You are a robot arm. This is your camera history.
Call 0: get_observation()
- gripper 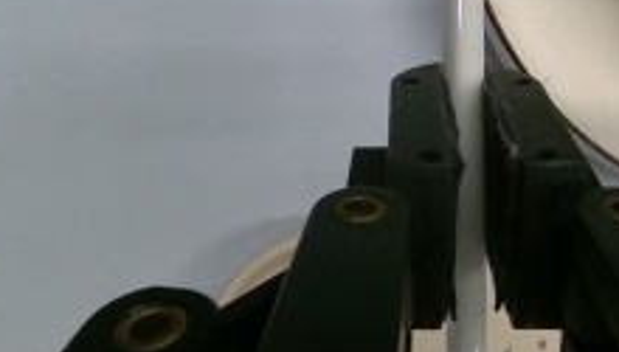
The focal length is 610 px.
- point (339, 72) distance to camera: 0.195 meters
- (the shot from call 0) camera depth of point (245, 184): 0.183 meters
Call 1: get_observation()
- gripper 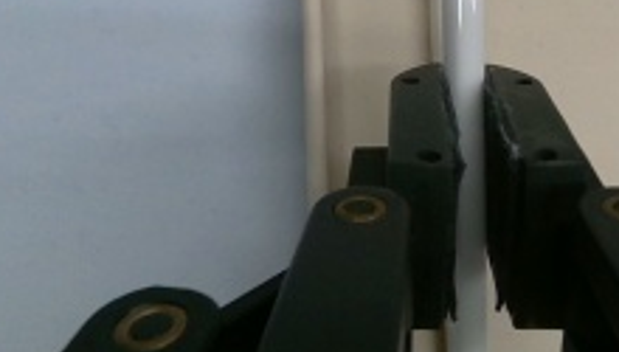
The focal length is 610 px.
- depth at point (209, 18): 0.118 meters
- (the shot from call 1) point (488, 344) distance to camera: 0.095 meters
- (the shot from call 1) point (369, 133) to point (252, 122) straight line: 0.022 meters
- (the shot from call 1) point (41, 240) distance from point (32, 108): 0.022 meters
